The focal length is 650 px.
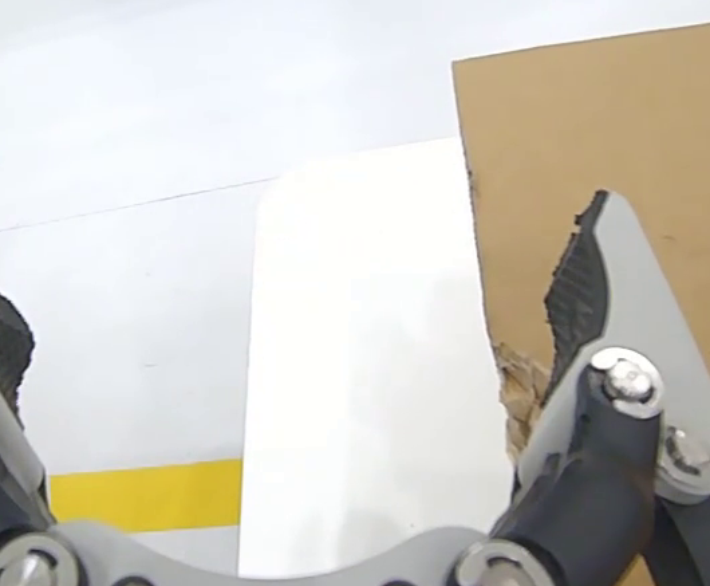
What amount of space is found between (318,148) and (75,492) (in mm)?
835

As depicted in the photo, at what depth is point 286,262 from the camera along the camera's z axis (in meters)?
0.419

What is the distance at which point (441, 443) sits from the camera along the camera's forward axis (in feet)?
1.136

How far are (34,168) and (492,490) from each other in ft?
5.144

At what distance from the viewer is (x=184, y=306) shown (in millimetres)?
1253

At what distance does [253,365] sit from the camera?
1.239 ft

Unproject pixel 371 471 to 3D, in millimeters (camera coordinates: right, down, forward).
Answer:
(7, 87, 343)

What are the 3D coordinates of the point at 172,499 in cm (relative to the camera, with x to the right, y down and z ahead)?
(-29.3, 32.9, 106.8)

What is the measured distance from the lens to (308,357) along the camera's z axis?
0.379m

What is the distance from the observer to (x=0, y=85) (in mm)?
1813

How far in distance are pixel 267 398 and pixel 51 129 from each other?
1.575 metres

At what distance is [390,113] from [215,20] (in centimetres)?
72.8

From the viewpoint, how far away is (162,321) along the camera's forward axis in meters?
1.240

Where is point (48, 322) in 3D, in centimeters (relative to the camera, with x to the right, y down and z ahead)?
(-62.9, 6.9, 128.5)

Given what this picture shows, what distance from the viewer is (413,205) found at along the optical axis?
1.419 ft

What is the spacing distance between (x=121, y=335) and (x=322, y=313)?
95.0 centimetres

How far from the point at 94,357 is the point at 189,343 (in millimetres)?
196

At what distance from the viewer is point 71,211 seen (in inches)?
57.01
